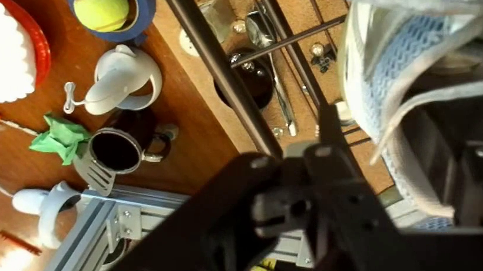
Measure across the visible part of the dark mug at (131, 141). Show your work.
True size ≈ 9.6 cm
Opposite edges: (105, 168), (155, 118)
Size in the image = √((155 - 105)² + (168 - 118)²) = 71 px
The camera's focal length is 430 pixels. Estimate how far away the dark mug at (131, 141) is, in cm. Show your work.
Distance = focal length × true size / size in the image = 430 × 9.6 / 71 = 58.1 cm
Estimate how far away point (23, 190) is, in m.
0.741
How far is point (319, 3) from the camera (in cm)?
55.2
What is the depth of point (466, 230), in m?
0.098
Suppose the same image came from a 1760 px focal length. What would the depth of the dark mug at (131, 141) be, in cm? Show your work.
Distance = focal length × true size / size in the image = 1760 × 9.6 / 71 = 238.0 cm
